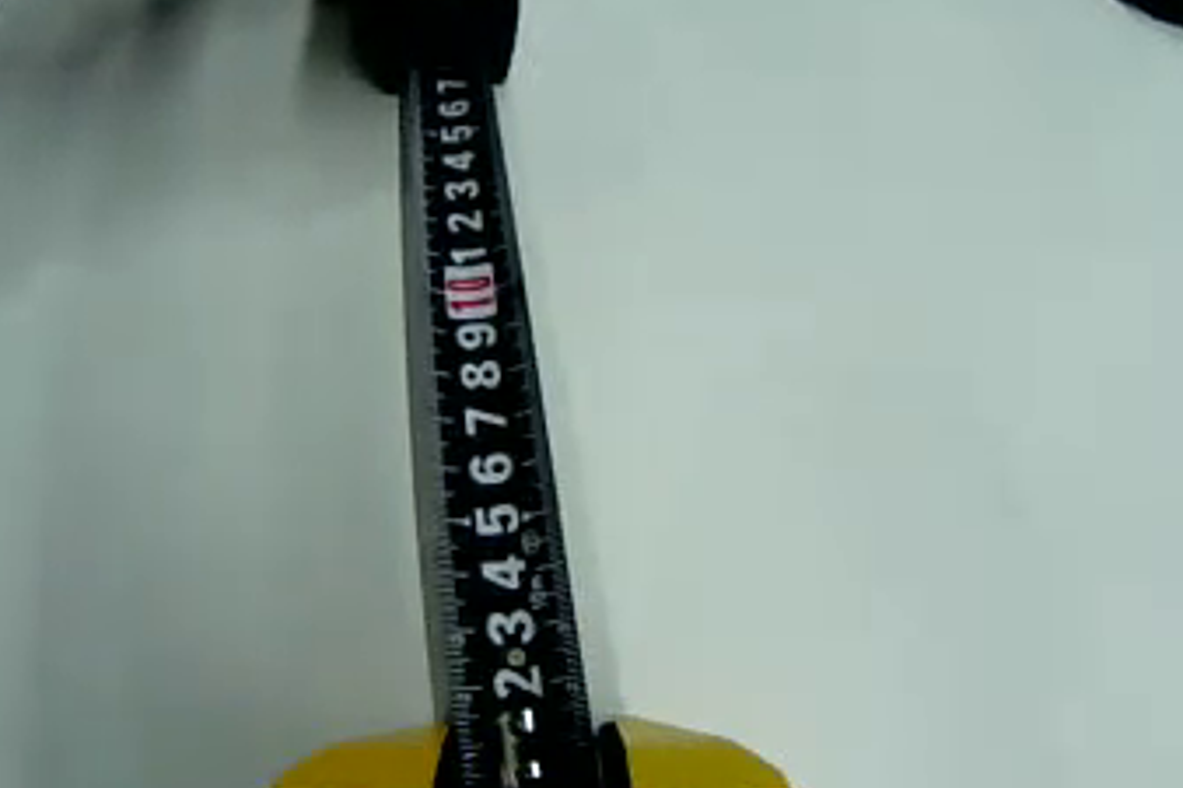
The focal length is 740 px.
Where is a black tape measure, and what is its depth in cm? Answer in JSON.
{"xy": [498, 586], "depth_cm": 12.4}
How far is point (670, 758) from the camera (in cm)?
9.2
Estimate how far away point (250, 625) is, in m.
0.136
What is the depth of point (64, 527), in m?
0.145
